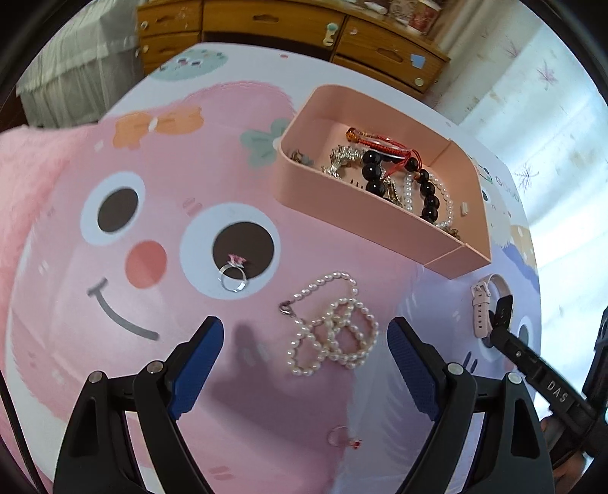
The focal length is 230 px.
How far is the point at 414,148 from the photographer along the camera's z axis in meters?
0.211

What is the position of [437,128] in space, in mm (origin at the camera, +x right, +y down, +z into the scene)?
(208, -200, 277)

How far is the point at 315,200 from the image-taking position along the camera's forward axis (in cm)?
15.1

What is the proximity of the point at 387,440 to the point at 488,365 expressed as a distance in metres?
0.135

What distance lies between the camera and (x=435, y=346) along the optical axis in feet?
0.516

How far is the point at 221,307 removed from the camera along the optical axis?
0.445 ft

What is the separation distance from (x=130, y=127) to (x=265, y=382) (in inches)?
10.43

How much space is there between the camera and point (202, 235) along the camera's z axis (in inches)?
5.81

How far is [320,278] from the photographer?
0.155 meters

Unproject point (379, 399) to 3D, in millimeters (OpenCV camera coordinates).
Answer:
(53, 99, 135)

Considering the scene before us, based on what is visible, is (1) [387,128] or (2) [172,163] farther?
(1) [387,128]

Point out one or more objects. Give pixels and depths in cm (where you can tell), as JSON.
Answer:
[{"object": "tangled white pearl necklace", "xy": [332, 328]}, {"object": "cartoon-printed tablecloth", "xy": [113, 334], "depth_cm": 11.1}]

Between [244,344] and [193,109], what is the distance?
0.740 ft

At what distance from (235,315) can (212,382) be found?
45mm

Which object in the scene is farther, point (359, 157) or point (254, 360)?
point (359, 157)

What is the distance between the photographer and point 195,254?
5.62 inches

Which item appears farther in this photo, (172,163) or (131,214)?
(172,163)

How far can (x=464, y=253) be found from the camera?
141 millimetres
